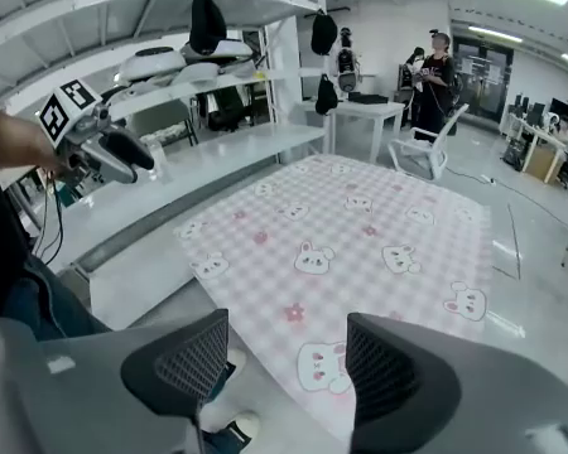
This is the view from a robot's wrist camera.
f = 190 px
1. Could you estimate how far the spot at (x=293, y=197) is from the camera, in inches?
About 22.7 inches
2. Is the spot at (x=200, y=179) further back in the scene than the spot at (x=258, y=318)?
Yes
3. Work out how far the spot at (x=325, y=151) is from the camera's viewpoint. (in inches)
About 55.5 inches
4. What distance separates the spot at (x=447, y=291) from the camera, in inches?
About 11.2 inches
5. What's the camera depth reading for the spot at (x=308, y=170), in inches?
About 27.2 inches
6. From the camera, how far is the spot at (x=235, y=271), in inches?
About 15.4 inches
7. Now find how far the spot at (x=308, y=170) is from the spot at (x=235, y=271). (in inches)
About 18.4 inches
